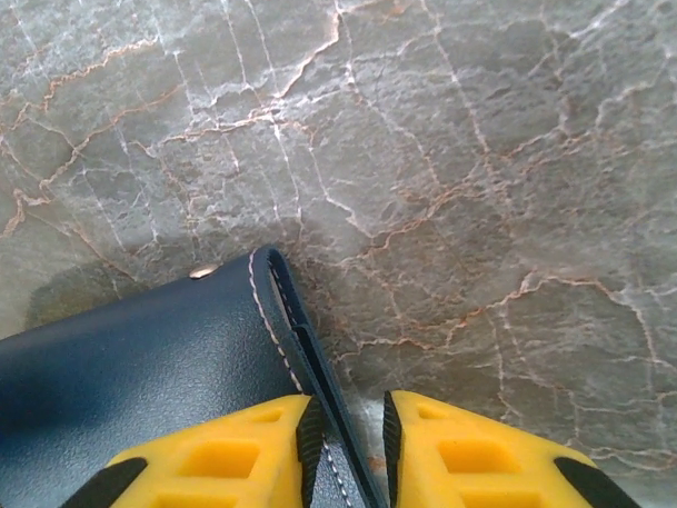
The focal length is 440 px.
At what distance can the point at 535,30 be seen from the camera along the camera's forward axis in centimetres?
6.7

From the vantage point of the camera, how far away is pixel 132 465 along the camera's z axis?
0.06 meters

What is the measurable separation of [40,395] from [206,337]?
4.9 cm

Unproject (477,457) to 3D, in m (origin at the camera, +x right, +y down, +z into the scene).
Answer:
(0.023, 0.034, 0.072)

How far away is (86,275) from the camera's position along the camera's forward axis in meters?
0.12

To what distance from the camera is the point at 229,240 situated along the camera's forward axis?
101 millimetres

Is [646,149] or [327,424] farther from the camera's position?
[327,424]

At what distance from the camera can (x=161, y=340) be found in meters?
0.09

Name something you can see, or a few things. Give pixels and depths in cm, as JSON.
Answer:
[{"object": "card holder", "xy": [131, 360], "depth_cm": 9.7}]

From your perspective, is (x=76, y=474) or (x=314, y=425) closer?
(x=314, y=425)

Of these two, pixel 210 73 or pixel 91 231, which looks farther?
pixel 91 231

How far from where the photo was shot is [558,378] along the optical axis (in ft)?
0.27

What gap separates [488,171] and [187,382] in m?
0.07

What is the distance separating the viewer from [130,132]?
10.3cm

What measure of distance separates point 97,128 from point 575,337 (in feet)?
0.38

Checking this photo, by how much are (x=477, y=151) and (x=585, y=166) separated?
0.02 meters

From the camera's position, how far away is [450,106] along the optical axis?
0.244 ft

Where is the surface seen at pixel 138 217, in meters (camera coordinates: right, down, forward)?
(-0.050, -0.009, 0.110)
